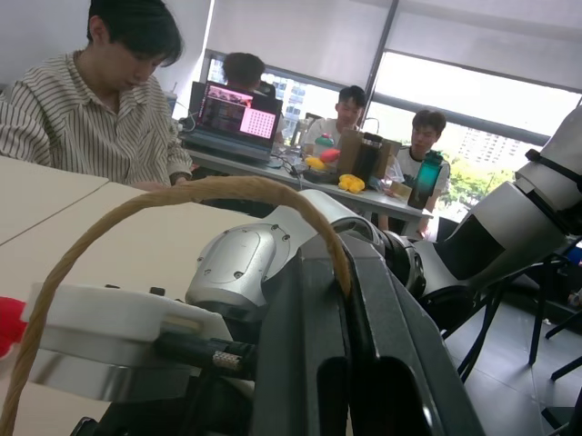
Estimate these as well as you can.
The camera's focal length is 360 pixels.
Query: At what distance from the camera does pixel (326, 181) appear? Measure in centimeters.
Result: I'd say 125.5 cm.
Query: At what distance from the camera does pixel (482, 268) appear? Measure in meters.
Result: That's 0.294 m.
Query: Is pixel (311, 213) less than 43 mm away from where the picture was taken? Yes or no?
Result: no
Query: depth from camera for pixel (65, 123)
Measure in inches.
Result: About 33.0 in.
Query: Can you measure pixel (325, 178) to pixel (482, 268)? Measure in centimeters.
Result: About 97.5 cm apart.
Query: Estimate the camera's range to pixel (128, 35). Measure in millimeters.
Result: Approximately 806 mm.
